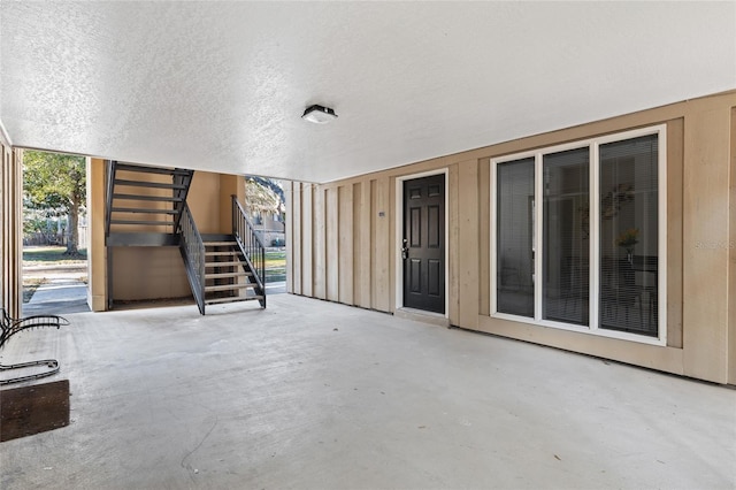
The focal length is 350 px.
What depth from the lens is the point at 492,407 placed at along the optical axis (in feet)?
8.50

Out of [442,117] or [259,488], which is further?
[442,117]

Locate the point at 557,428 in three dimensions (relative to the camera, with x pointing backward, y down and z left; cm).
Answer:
(-229, 119, -123)

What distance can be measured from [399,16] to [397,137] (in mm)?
2331

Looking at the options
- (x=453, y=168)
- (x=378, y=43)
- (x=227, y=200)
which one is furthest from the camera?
(x=227, y=200)

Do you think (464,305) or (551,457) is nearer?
(551,457)

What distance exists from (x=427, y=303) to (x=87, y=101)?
15.5ft

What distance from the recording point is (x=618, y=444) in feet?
6.93

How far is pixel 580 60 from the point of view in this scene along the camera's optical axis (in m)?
2.46

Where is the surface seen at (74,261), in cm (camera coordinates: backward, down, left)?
(-1345, 63, 1116)

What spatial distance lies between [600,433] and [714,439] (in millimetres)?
666

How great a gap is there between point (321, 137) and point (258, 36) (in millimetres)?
2062

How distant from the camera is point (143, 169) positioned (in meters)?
6.05

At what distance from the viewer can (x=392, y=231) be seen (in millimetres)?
5969

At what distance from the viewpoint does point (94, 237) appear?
611cm

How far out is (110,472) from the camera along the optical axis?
1849 mm

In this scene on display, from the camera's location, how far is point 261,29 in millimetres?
2088

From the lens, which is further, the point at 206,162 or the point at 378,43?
the point at 206,162

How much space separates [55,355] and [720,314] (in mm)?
6357

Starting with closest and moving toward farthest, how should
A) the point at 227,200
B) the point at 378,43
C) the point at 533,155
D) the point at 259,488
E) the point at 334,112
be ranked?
the point at 259,488 → the point at 378,43 → the point at 334,112 → the point at 533,155 → the point at 227,200

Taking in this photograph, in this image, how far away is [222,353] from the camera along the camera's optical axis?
3.88 metres

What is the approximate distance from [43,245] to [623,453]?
21405 mm

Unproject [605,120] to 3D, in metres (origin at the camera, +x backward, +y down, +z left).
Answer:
(-3.61, -1.27, -2.42)
